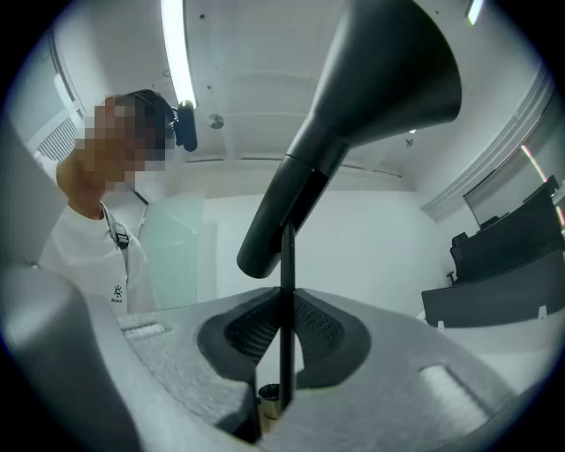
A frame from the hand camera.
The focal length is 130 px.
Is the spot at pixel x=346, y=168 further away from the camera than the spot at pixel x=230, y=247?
yep
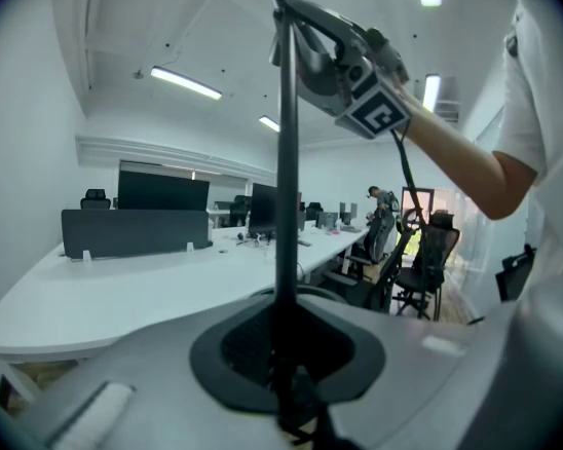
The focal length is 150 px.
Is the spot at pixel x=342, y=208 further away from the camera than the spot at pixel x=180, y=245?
yep
